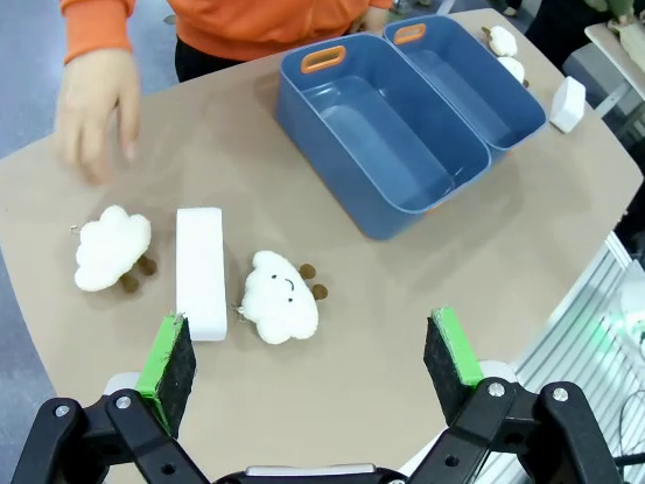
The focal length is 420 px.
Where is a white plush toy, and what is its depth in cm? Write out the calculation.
Location: (279, 302)
Edge pixels: (252, 273), (308, 338)
Apparent size = sqrt((308 - 252)^2 + (338 - 273)^2) = 86 px
True size ≈ 9.2 cm
Depth = focal length * true size / apparent size = 420 * 9.2 / 86 = 44.9 cm
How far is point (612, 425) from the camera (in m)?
0.65
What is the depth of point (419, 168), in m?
0.62
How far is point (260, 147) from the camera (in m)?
0.58
